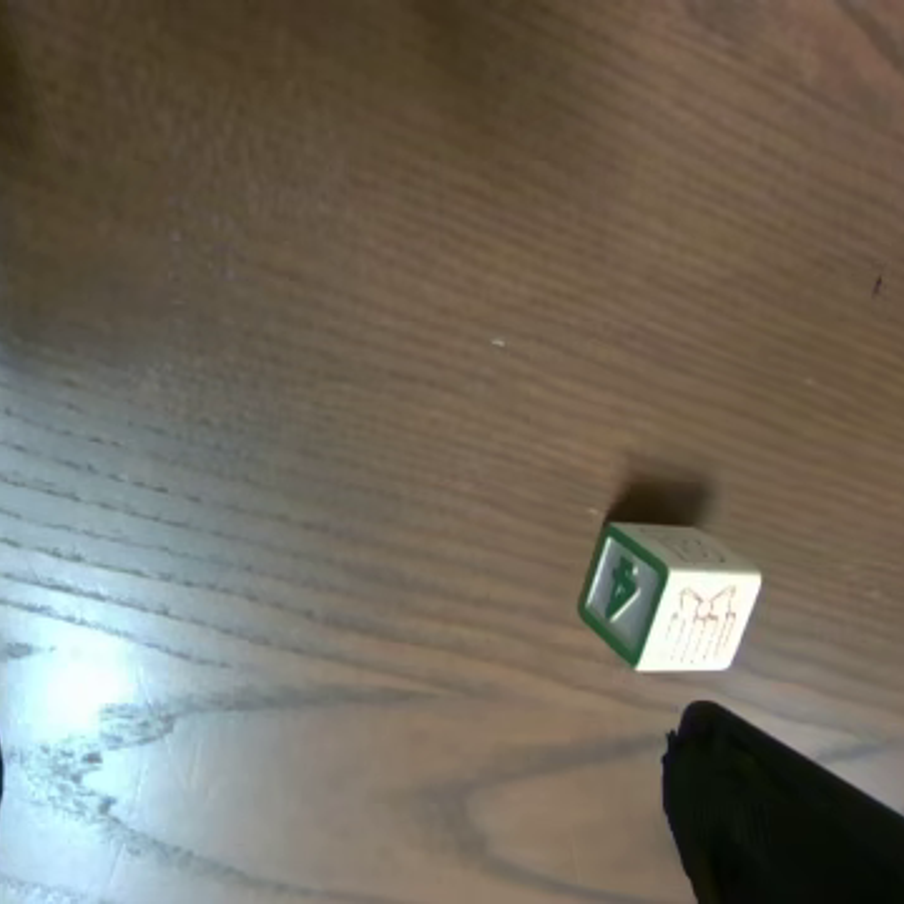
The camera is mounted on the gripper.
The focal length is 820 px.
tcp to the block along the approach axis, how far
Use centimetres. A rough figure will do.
10 cm
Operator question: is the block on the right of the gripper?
yes
